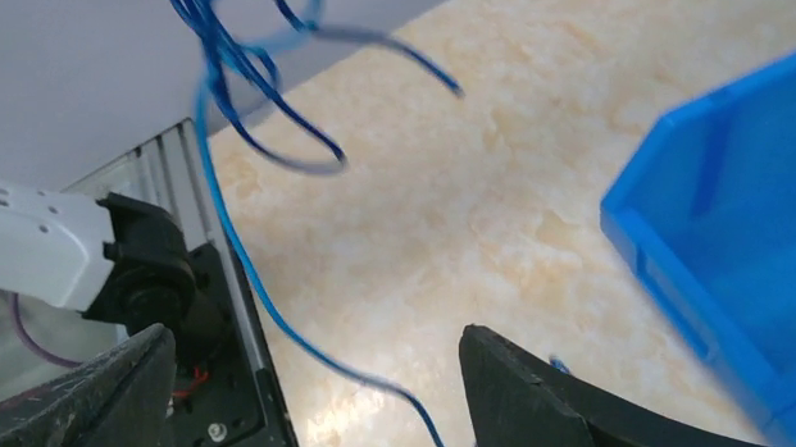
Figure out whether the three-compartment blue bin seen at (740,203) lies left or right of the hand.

right

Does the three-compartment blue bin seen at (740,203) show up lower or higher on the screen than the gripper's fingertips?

higher

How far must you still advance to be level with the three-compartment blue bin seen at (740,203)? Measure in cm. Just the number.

18.9

